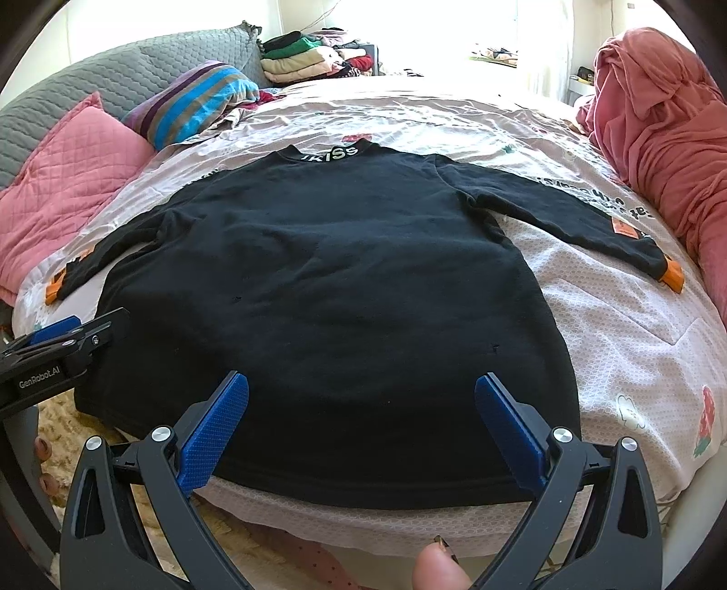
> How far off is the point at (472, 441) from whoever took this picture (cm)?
12.5 centimeters.
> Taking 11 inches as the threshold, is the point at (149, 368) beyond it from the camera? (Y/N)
N.
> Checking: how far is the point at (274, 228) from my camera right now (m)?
0.264 meters.
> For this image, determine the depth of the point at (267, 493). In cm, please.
12.5 centimeters.
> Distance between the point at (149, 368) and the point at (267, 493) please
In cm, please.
13.5 centimeters.
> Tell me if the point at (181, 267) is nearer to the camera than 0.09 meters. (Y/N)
N.
